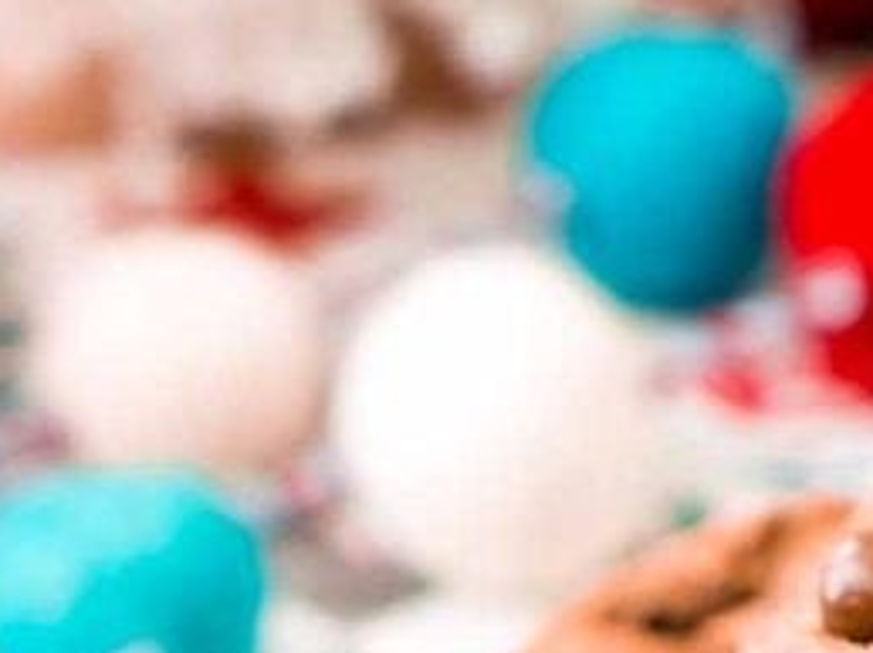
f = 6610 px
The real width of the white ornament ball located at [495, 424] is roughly 2.8 cm.
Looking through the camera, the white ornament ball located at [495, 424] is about 54.7 cm away.
